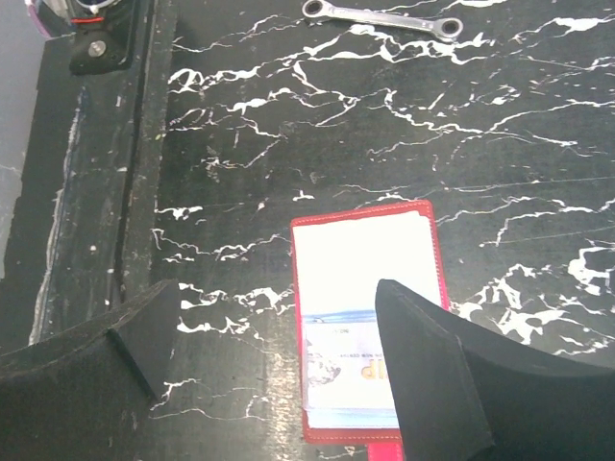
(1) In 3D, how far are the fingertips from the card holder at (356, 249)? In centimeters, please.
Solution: 15.9 centimeters
